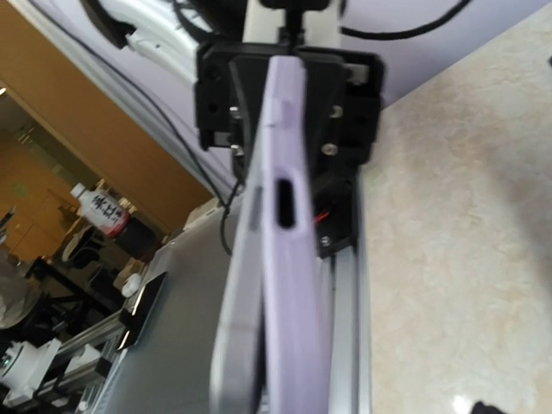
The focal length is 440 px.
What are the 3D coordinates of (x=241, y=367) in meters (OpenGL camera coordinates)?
(-0.006, -0.030, -0.080)

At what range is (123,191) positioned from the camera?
1613 mm

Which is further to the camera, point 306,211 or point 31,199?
point 31,199

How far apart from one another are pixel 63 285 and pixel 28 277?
0.435 m

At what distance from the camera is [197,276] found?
2.344 ft

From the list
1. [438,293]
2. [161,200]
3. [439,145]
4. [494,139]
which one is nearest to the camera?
[438,293]

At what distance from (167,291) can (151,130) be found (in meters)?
0.287

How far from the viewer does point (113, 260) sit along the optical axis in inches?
126.40

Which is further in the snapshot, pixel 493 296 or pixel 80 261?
pixel 80 261

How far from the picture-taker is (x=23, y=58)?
1.350 metres

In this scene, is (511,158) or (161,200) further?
(161,200)

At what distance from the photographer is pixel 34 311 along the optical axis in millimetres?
2499

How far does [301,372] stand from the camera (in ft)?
0.256

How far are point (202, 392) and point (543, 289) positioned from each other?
37.2cm

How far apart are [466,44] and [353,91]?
1.641 ft

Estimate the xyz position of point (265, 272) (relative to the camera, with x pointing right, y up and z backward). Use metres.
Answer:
(-0.001, -0.014, -0.093)

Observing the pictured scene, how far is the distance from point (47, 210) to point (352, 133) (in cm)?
608.5

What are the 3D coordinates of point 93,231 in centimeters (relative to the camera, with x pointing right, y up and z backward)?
(-129.1, -17.7, -305.7)

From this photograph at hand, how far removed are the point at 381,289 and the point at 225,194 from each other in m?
0.505

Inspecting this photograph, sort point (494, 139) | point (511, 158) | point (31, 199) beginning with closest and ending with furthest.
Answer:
point (511, 158), point (494, 139), point (31, 199)

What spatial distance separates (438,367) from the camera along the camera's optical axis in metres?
0.303

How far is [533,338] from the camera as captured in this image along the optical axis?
264 mm

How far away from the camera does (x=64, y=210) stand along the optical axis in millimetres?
5595
